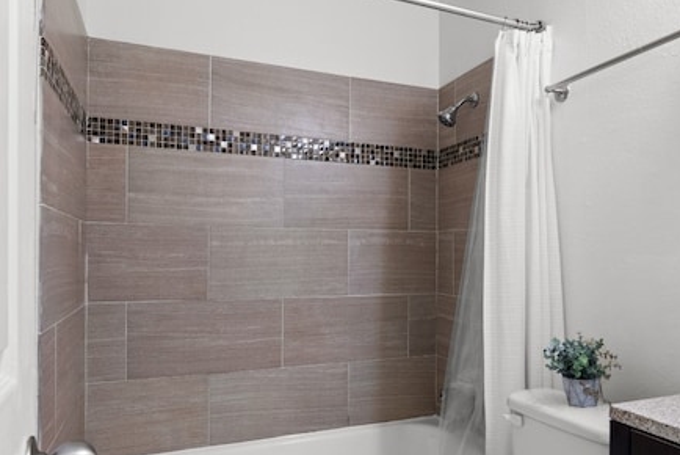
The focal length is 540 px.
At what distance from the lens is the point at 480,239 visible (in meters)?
1.99

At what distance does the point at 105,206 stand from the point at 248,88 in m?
0.76

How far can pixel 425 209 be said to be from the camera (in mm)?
2656

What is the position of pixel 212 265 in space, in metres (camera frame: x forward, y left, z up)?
(2.30, 0.53, -0.16)

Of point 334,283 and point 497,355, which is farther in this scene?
point 334,283

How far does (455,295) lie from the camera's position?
247cm

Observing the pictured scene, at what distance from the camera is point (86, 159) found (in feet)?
7.03

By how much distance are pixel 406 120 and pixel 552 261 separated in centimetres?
112

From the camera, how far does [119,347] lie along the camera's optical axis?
2.16 metres

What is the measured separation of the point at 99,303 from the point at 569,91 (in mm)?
1913

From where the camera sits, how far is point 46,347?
1.47 m

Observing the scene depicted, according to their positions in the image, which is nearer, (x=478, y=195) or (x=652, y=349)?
(x=652, y=349)

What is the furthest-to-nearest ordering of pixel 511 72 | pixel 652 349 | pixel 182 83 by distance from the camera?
pixel 182 83 → pixel 511 72 → pixel 652 349

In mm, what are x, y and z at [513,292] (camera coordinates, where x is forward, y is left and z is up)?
(1761, -581, -218)

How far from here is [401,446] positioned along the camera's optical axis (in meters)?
2.45

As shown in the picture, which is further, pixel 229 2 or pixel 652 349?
pixel 229 2

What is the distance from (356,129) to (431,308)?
0.95 meters

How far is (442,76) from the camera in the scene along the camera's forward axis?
2675mm

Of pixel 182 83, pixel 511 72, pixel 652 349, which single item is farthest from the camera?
pixel 182 83

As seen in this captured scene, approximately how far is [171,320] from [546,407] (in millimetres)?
1492

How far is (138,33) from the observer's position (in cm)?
224

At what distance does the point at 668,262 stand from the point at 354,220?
1354 mm

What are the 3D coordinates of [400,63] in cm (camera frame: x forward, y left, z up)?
(266, -30, 80)
